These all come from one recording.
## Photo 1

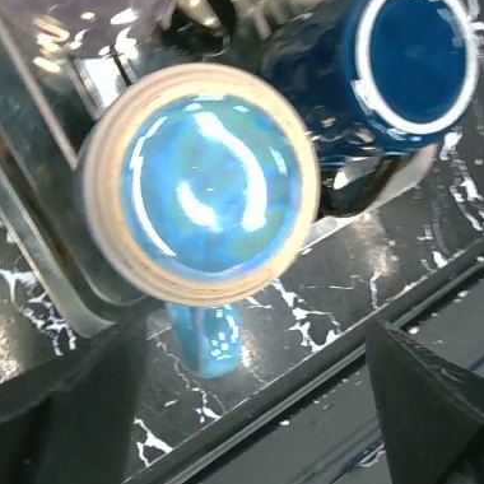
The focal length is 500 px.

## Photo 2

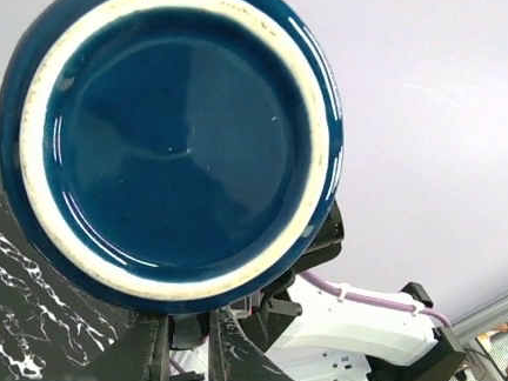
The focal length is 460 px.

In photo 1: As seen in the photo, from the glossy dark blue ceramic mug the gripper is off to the left.
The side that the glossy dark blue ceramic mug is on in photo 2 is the left.
